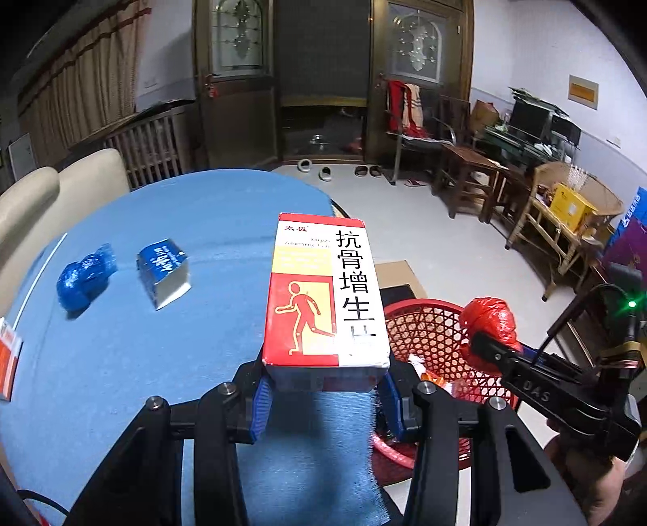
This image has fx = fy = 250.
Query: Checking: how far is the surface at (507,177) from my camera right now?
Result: It's roughly 53.6 in from the lens.
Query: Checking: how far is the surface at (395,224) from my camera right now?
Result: It's roughly 62.8 in from the lens.
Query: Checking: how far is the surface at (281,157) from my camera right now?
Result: It's roughly 95.4 in from the lens.
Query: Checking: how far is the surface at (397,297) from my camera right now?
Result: It's roughly 20.1 in from the lens.
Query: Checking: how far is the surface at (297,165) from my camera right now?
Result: It's roughly 95.3 in from the lens.
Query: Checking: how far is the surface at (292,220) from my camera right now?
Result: It's roughly 4.9 in from the lens.
